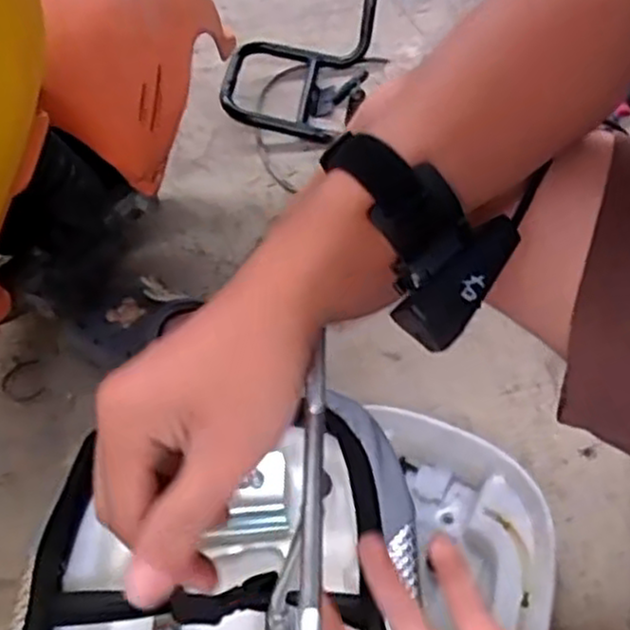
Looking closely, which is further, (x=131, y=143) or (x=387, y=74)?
(x=387, y=74)

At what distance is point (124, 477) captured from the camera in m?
0.294

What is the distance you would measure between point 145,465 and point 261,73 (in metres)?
0.915

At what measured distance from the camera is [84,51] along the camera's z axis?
0.554m

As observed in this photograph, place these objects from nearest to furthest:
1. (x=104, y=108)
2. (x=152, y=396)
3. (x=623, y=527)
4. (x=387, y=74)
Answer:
1. (x=152, y=396)
2. (x=104, y=108)
3. (x=623, y=527)
4. (x=387, y=74)

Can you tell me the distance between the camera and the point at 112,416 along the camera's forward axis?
290mm

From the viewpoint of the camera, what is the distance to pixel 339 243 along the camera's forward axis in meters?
0.303

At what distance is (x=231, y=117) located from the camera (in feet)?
3.343

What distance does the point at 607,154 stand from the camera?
39.1cm

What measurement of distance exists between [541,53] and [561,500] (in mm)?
500

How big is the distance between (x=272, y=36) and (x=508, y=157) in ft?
3.071

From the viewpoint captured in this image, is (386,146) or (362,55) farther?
(362,55)

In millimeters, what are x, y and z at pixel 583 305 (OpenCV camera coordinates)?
(146, -6, 394)

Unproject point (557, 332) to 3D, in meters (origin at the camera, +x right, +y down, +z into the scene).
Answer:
(0.146, 0.009, 0.439)

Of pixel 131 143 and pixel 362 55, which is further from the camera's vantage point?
pixel 362 55

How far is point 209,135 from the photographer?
1.053m

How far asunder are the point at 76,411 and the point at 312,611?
1.878ft

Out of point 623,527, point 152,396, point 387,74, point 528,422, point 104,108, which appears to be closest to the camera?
point 152,396

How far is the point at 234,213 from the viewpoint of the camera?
91.1 cm

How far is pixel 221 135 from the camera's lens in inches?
41.05

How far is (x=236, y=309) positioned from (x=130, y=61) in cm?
37.9

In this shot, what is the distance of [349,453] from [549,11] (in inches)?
13.51

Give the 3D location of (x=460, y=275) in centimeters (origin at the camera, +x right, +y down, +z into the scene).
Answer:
(6.9, -2.0, 34.2)
